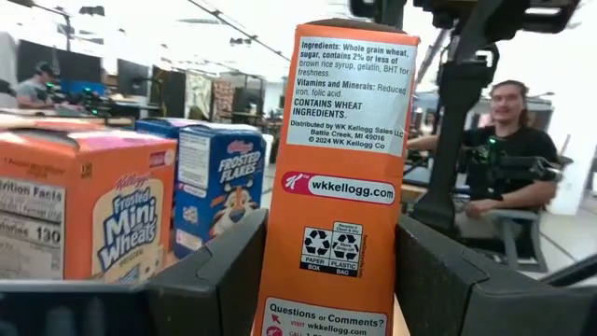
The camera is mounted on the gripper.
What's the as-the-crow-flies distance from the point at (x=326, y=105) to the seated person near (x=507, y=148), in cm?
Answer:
It comes to 171.7 cm.
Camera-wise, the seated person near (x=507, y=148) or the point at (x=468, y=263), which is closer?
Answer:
The point at (x=468, y=263) is closer to the camera.
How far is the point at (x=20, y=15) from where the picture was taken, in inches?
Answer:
It's about 144.2 in away.
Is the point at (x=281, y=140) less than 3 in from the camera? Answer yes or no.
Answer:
no
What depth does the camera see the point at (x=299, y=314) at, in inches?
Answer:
Depth: 3.5 in.
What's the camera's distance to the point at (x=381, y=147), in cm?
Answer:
Maybe 8.9 cm.
